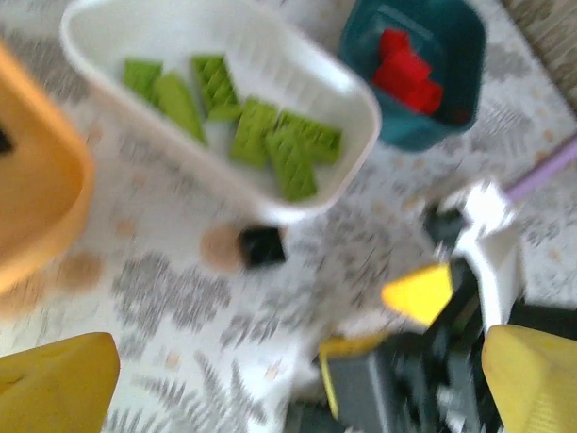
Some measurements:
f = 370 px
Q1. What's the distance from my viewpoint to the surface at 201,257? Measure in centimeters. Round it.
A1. 29 centimeters

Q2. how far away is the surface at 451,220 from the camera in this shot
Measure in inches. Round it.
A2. 7 inches

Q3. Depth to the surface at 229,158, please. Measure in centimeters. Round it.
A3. 33 centimeters

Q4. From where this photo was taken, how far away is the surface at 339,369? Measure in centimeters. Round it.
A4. 19 centimeters

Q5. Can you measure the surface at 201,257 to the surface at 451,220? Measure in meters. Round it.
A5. 0.19 meters

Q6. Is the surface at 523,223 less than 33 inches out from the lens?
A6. yes

